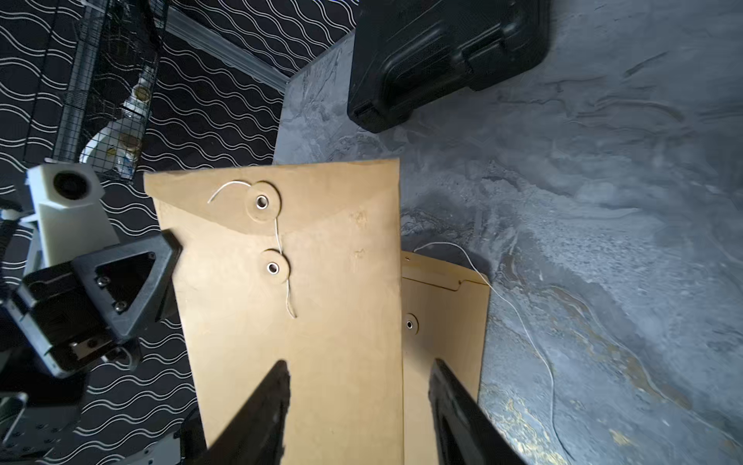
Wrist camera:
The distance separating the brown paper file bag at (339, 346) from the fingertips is 10 centimeters.
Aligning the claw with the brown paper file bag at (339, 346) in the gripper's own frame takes 2 centimeters to the left and 7 centimeters down.
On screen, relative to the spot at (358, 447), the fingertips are higher.
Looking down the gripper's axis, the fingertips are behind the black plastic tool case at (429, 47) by 28 centimeters.
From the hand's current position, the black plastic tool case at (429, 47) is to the right.
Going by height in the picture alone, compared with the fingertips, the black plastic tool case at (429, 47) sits higher.
